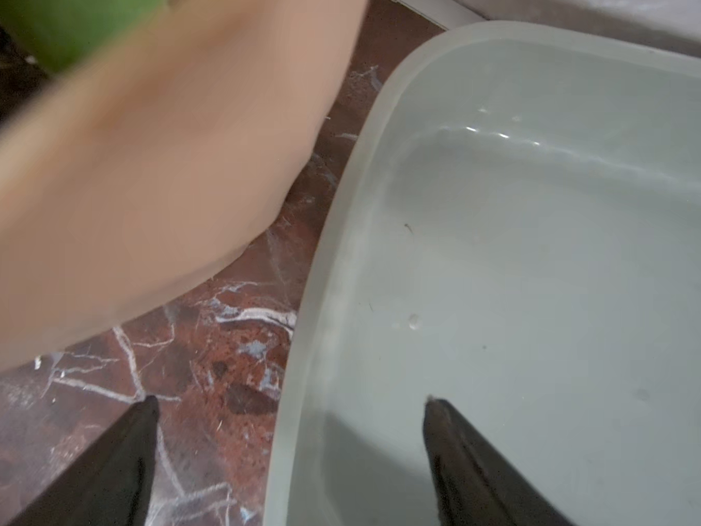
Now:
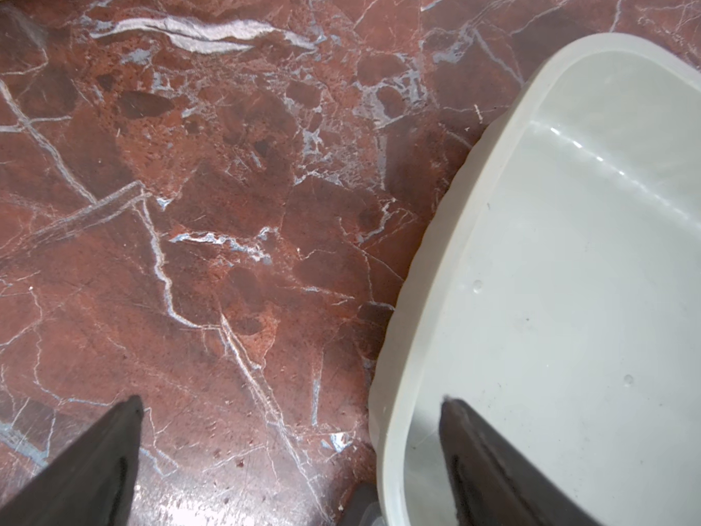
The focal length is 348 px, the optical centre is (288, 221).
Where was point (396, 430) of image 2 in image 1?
moved
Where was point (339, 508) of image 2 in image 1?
out of view
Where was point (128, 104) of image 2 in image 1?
[234, 397]
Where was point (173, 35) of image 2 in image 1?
[292, 331]
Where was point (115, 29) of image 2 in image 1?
[239, 316]
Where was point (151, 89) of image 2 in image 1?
[259, 386]
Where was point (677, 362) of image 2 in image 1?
out of view
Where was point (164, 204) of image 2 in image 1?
[245, 516]
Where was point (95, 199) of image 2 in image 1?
[183, 492]
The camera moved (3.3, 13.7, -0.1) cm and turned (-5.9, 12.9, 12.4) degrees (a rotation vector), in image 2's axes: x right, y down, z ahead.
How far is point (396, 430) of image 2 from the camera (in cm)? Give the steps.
Match in image 1: it moved, so can't triangulate
Estimated depth ~ 13.4 cm
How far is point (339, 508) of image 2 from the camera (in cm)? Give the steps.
Match in image 1: out of view, so can't triangulate
Estimated depth ~ 18.9 cm
